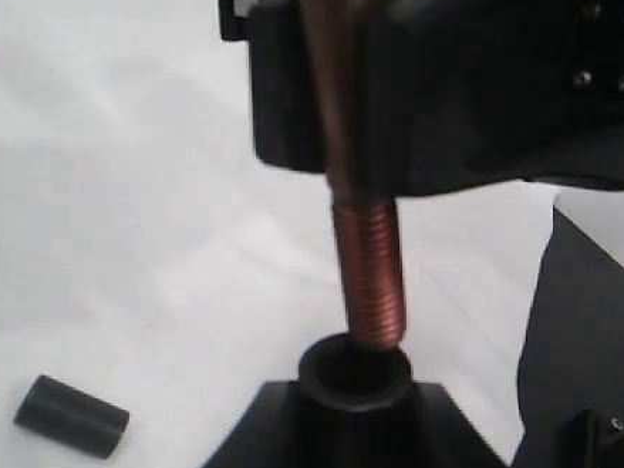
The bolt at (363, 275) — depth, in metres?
0.102

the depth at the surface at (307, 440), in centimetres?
10.5

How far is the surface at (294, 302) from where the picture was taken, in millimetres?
350

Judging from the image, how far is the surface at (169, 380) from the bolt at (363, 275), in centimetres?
19.6

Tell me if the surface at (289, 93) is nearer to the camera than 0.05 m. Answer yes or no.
No

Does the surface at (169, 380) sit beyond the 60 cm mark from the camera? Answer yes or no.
No

